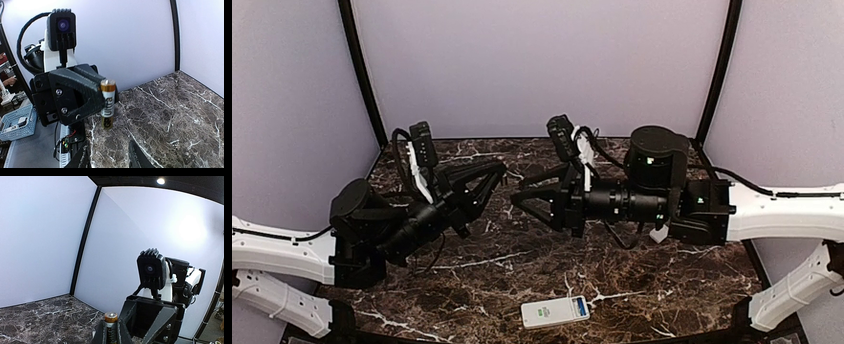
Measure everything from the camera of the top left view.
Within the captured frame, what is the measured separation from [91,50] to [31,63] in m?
0.45

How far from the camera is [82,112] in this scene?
0.345ft

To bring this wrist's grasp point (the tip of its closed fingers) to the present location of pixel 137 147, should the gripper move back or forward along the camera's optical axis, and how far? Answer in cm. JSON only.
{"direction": "back", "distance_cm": 1.7}

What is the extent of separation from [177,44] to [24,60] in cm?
86.0

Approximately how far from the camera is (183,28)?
618 millimetres

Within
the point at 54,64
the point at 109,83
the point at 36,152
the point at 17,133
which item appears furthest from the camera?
the point at 17,133

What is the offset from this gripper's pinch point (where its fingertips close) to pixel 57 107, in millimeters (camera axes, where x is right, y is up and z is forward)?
(-59, 26, 32)

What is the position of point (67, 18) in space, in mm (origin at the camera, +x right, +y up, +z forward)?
(-52, 81, 127)

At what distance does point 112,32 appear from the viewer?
23.47 inches

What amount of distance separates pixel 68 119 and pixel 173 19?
0.84 meters

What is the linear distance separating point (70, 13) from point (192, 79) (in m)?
0.78

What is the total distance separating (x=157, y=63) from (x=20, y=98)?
1.21m

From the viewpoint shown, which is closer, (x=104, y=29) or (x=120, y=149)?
(x=120, y=149)

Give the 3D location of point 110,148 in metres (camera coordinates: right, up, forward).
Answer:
(0.008, -0.246, 0.413)

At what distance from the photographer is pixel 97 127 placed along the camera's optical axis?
52.0 cm

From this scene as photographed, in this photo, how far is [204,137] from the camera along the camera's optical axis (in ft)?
1.07

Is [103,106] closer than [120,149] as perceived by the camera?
Yes

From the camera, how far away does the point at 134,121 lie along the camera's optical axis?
1.658 feet

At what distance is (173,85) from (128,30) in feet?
1.35

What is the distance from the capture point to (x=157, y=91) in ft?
2.09

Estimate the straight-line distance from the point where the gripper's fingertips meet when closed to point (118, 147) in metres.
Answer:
0.37

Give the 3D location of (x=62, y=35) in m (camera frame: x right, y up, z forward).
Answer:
(-0.057, 0.060, 0.132)

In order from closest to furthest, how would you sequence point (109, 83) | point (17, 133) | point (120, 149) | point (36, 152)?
point (109, 83), point (120, 149), point (36, 152), point (17, 133)

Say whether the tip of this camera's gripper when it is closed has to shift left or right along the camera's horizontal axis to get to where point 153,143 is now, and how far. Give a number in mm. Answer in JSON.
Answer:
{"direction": "right", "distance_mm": 166}

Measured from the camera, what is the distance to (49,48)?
0.441 feet

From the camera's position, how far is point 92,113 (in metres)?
0.10

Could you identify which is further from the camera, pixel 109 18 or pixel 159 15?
pixel 159 15
